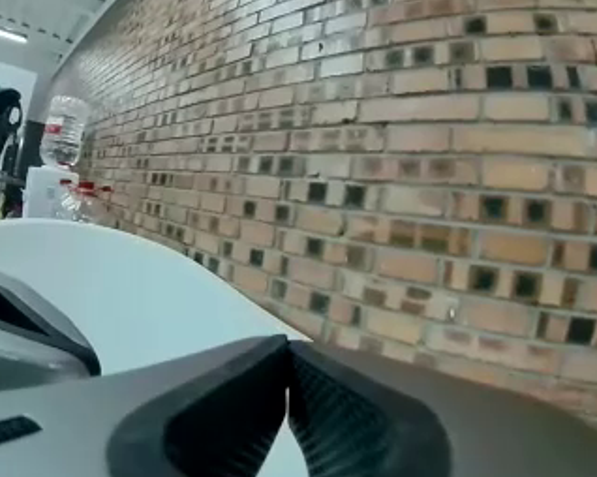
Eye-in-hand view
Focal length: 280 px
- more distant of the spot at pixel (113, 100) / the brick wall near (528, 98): The spot at pixel (113, 100)
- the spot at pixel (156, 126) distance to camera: 102.1 cm
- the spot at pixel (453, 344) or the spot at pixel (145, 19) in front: The spot at pixel (453, 344)
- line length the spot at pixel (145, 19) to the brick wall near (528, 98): 186.5 cm
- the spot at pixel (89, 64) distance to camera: 187.3 cm
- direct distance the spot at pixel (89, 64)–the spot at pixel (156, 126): 189.6 cm
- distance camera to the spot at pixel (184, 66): 92.8 cm
